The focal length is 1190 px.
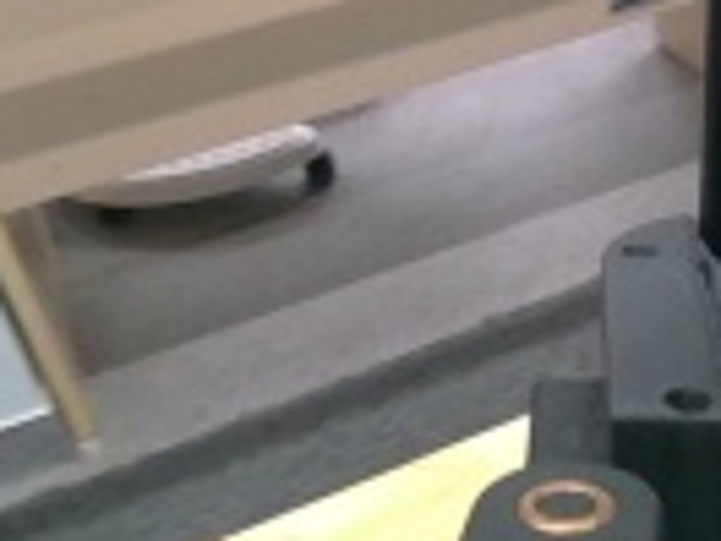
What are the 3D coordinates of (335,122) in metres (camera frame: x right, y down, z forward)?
(-0.035, -0.267, 2.190)

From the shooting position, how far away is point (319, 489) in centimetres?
142.1

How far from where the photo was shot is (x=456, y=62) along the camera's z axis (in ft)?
4.95

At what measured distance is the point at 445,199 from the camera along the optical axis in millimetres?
1899

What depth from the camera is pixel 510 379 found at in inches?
58.98

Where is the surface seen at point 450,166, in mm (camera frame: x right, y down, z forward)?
(154, -172, 1973)

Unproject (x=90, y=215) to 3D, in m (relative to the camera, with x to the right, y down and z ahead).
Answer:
(-0.430, -0.091, 2.087)

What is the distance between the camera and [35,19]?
1.34 metres

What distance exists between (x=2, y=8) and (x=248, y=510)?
0.60 metres

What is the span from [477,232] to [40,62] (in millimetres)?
695

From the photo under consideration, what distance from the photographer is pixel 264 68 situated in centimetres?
143.4

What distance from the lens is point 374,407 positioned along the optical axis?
1520mm

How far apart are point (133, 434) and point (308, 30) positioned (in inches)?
21.86

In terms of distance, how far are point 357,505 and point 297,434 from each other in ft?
3.35

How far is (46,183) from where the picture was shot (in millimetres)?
1428

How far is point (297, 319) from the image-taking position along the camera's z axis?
5.619 ft

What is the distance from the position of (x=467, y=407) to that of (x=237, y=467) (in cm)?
28.2

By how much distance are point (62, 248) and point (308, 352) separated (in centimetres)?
56.1
